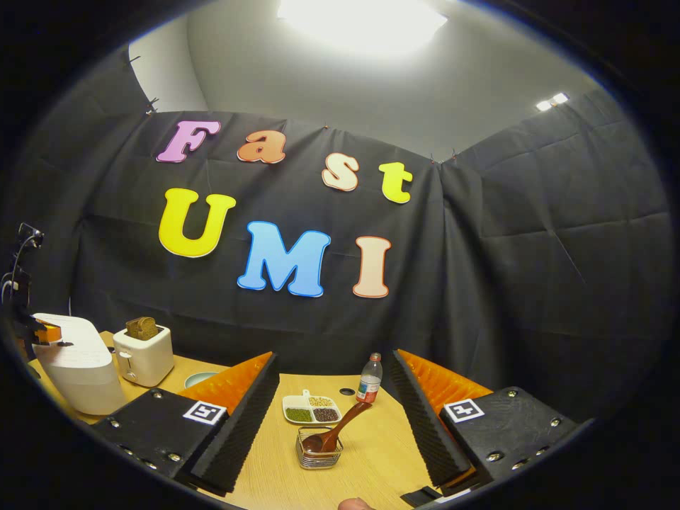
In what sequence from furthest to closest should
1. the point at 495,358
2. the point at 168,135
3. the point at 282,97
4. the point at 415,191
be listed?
the point at 282,97, the point at 415,191, the point at 168,135, the point at 495,358

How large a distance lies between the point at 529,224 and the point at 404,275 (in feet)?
2.089

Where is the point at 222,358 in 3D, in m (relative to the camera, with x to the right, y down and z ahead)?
(-0.473, 0.473, 0.750)

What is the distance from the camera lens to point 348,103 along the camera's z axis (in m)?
1.885

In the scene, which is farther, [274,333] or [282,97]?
[282,97]

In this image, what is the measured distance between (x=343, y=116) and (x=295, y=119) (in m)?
1.344

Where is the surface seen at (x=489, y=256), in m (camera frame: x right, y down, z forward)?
(0.625, 0.006, 0.808)

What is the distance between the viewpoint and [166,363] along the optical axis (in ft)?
1.608

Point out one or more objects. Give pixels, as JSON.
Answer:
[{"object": "wire chopstick holder", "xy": [317, 449]}]

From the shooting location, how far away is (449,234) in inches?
40.67

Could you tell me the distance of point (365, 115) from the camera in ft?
6.582

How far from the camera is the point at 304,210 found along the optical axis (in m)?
0.972

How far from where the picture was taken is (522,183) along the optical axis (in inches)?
27.84

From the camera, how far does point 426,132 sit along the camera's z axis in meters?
2.041

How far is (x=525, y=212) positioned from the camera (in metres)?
0.677

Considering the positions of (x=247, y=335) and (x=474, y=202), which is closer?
(x=247, y=335)

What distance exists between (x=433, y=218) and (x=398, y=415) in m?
1.022

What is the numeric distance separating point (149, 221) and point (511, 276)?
4.816 feet
